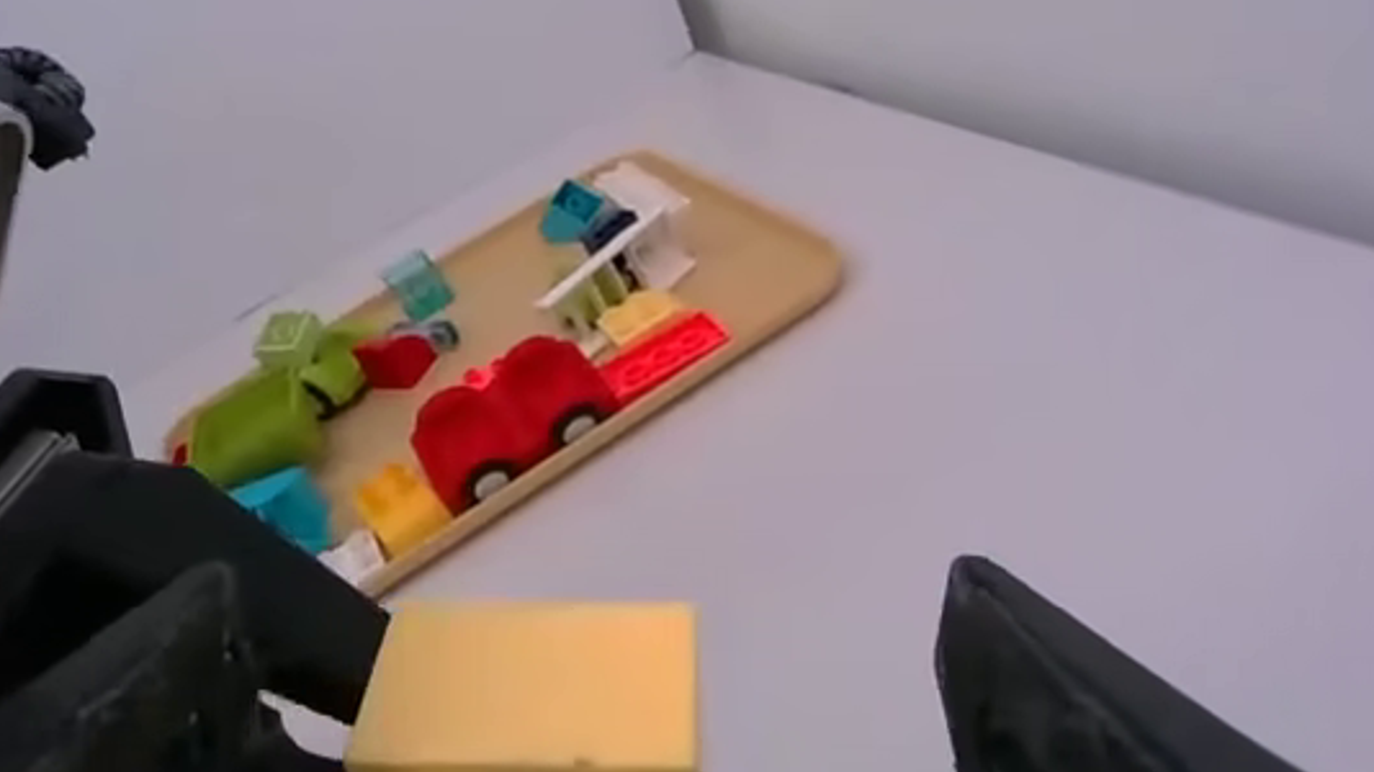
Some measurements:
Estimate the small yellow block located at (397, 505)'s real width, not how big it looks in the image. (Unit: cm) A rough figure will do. Maybe 3 cm.
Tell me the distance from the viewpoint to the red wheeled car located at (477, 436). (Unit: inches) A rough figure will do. Approximately 19 in.
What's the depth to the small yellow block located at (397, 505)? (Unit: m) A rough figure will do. Around 0.47 m.
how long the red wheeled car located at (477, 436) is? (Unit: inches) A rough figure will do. It's about 4 in long.
